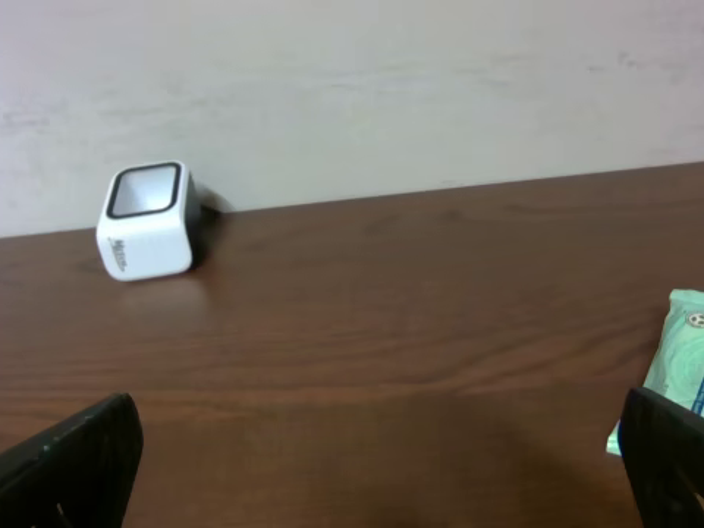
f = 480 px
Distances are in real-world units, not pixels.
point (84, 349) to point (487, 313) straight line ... 336 millimetres
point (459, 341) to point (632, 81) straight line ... 401 millimetres
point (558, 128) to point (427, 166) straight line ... 162 millimetres
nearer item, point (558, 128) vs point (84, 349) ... Point (84, 349)
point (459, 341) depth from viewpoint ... 357 millimetres
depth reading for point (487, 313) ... 379 millimetres
